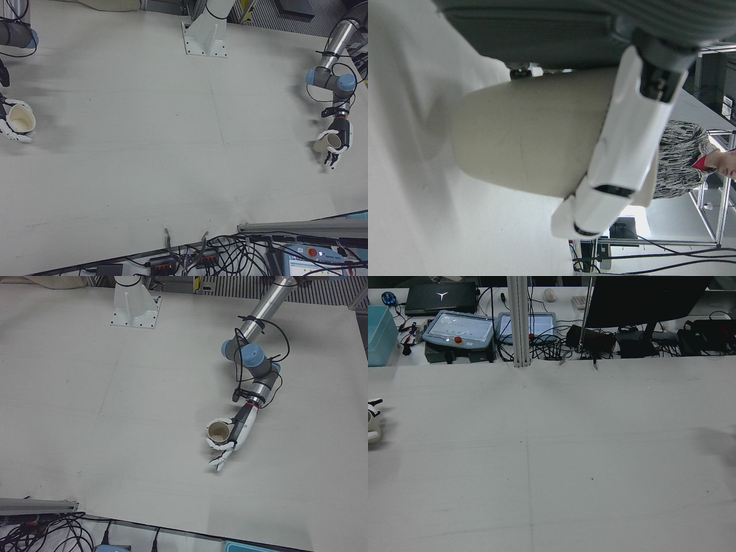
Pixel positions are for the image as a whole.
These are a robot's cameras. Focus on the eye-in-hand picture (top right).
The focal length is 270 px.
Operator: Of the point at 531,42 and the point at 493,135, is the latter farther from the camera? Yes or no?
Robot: Yes
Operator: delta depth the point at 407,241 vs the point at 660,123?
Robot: 6.2 centimetres
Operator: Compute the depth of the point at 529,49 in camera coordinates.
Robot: 8.9 centimetres
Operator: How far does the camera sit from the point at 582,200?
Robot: 9.7 centimetres
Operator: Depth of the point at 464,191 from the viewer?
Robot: 19.1 centimetres
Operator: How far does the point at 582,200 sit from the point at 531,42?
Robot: 5.7 centimetres
